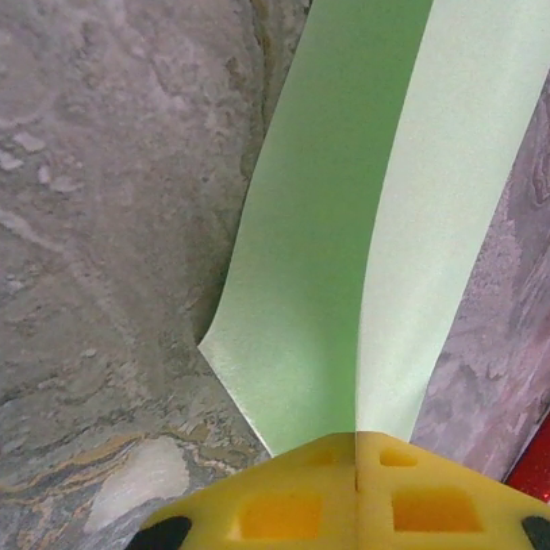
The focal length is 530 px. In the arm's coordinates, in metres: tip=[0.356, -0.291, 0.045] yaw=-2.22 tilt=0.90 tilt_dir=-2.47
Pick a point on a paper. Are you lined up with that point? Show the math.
Paper: pixel (397, 222)
Where the gripper would land if it went straight down: (260, 395)
Gap right in the image ~ 0.046 m
Gap up in the image ~ 0.017 m
Image right, in the arm's axes = (cos(yaw), sin(yaw)) = (cos(-2.22), sin(-2.22)) = (-0.605, -0.797)
Image up, in the arm's axes = (-sin(yaw), cos(yaw)) = (0.797, -0.605)
Move = gap right * image right + gap up * image up = 0.046 * (-0.605, -0.797) + 0.017 * (0.797, -0.605) = (-0.014, -0.047) m
Goal = tip + move = (0.356, -0.291) + (-0.014, -0.047) = (0.342, -0.338) m
Distance to move = sqrt((-0.014)**2 + (-0.047)**2) = 0.049 m
Lined up (within 0.02 m)? 0.049 >= 0.02, so no
